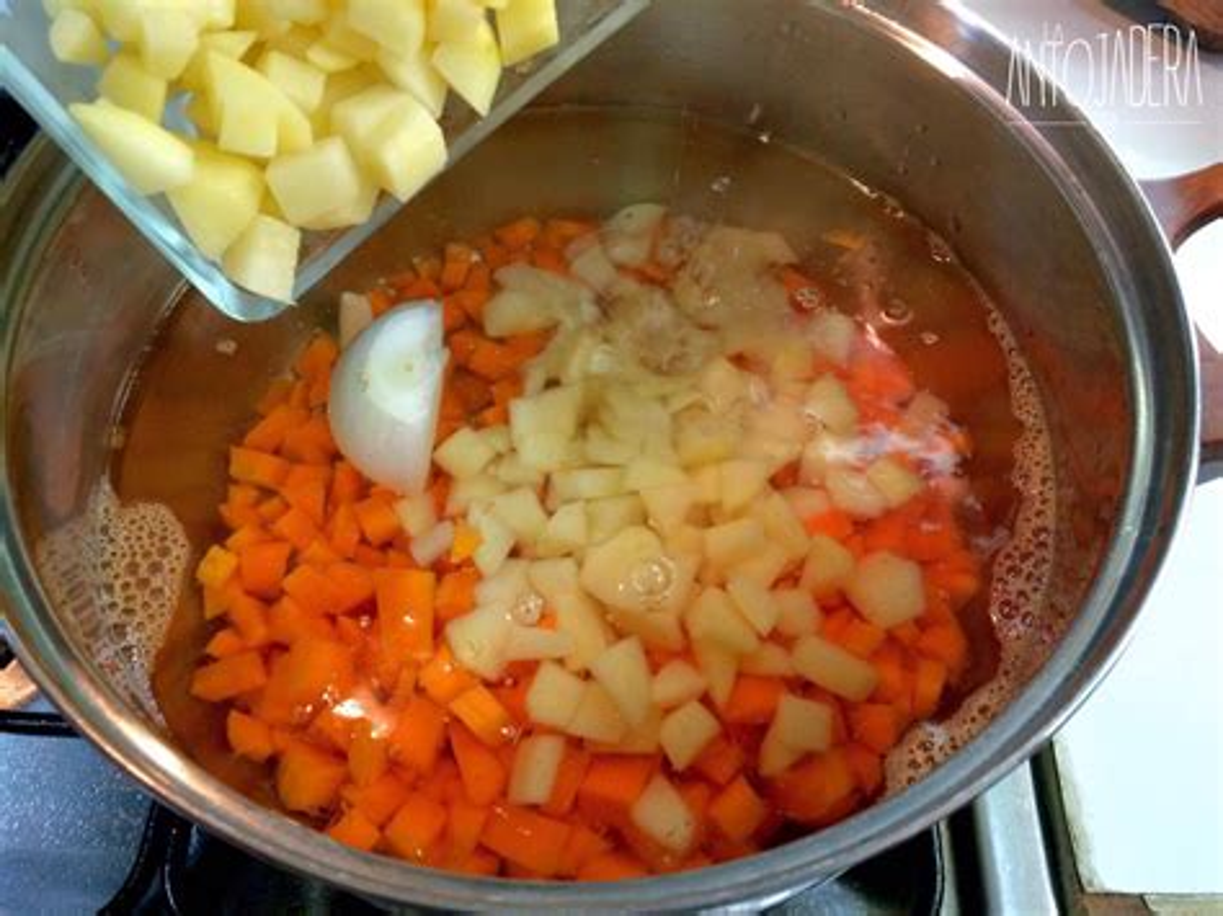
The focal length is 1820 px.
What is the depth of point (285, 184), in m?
0.426
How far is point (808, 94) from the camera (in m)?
0.552
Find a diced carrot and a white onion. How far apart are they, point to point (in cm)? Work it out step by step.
Diced carrot: pixel (406, 612), depth ≈ 48.7 cm
White onion: pixel (390, 396), depth ≈ 50.2 cm
Offset in the image plane ≈ 5.9 cm
Depth offset = 50.2 − 48.7 = 1.5 cm
Total distance = √(offset in the image plane² + depth offset²) = √(5.9² + 1.5²) = 6.1 cm
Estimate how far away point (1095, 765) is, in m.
0.483
